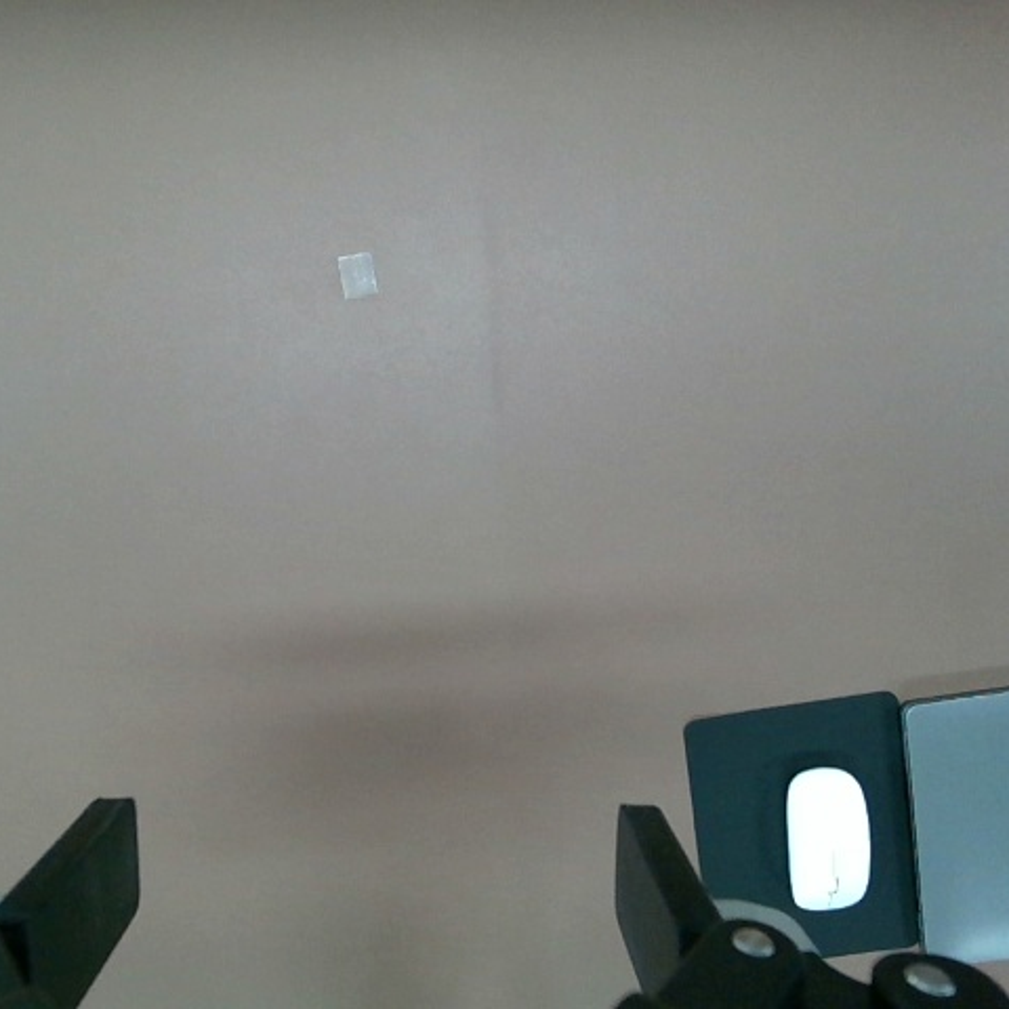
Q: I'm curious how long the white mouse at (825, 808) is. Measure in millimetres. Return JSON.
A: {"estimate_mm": 110}
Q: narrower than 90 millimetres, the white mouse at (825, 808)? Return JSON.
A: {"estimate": true}
